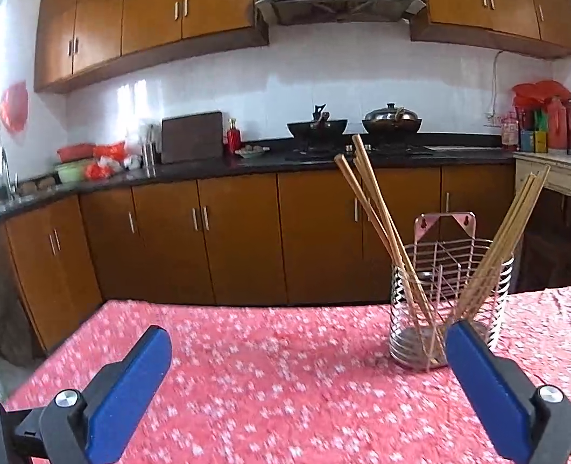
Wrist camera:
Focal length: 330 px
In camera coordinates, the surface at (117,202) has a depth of 62.5 inches.
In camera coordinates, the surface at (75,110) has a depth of 81.0 inches.
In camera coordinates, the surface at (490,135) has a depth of 70.6 inches.
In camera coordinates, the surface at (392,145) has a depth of 64.3 inches.
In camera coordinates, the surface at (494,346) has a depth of 13.6 inches.
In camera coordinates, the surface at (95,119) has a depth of 81.1 inches.
